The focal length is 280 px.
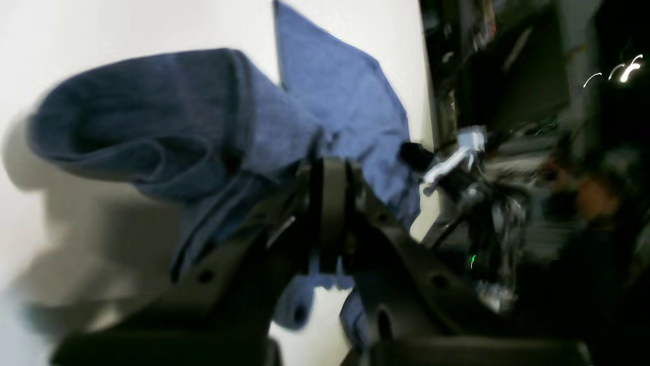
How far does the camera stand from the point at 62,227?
0.466 feet

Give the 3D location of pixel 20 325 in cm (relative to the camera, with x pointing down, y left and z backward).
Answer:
(6.6, 14.8, -12.7)

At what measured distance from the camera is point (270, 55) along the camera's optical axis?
0.26 meters

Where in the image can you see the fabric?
[167, 127]

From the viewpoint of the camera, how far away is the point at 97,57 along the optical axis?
15.9 cm

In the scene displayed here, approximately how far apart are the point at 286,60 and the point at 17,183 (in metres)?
0.22

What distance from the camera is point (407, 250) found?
0.232 ft

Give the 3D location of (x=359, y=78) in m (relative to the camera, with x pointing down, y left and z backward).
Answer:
(-0.148, -0.040, -0.380)

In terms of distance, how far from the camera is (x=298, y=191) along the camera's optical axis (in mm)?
96

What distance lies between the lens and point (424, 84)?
2.071 feet

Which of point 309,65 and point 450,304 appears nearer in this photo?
point 450,304

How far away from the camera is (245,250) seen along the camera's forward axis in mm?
69

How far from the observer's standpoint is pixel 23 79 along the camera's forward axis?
13.4 cm

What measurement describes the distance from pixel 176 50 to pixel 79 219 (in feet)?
0.42

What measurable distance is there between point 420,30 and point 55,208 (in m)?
0.70

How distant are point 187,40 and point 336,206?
0.19 meters

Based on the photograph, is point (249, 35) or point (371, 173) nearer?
point (249, 35)

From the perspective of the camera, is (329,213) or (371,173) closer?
(329,213)

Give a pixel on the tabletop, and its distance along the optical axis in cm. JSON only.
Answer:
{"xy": [102, 30], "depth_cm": 16.2}
